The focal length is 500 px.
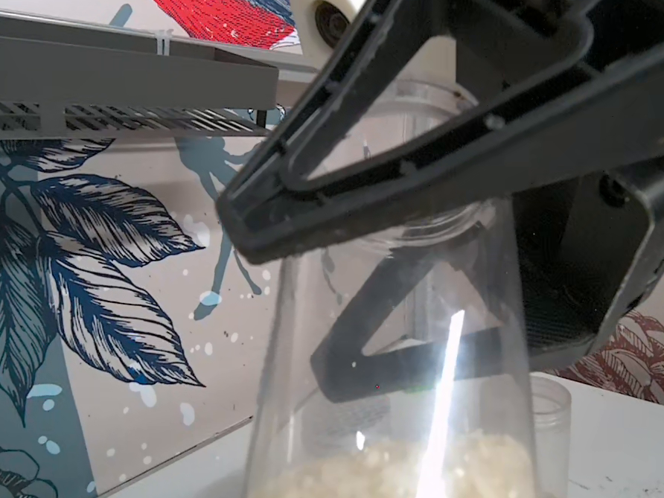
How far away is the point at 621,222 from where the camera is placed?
105 mm

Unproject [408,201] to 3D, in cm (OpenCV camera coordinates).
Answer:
(1.3, -0.7, 8.1)

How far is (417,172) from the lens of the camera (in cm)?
8.0

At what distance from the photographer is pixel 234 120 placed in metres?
0.466

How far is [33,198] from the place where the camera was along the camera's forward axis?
0.511 m

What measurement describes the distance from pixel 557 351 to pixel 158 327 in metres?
0.545

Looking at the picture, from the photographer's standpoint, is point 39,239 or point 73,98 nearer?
point 73,98

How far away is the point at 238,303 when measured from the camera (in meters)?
0.680

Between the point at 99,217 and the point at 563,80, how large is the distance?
552 mm

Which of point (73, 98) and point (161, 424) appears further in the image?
point (161, 424)

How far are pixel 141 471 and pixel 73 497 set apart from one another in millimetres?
70

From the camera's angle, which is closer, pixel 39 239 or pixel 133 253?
pixel 39 239

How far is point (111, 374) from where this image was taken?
57.1 centimetres

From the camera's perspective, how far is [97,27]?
480mm

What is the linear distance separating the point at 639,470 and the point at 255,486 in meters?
0.557

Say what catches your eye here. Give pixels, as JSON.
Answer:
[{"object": "jar", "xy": [391, 359]}]

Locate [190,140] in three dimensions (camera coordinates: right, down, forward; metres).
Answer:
(-0.162, -0.118, 0.616)

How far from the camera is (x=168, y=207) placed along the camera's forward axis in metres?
0.606
